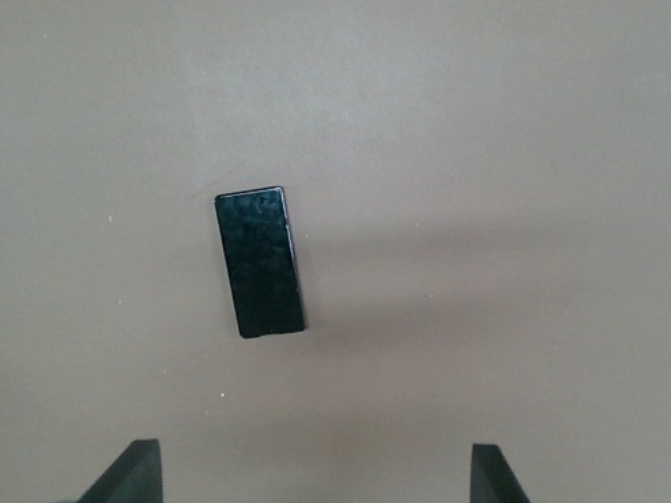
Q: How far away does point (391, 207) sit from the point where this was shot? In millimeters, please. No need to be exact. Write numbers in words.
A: five hundred fifty-six millimetres
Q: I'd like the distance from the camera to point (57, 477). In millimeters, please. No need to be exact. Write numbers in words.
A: six hundred eighteen millimetres
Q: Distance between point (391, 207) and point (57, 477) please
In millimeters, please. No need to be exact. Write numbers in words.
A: four hundred ninety-nine millimetres
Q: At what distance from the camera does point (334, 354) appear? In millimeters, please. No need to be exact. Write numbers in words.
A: five hundred eighty-five millimetres
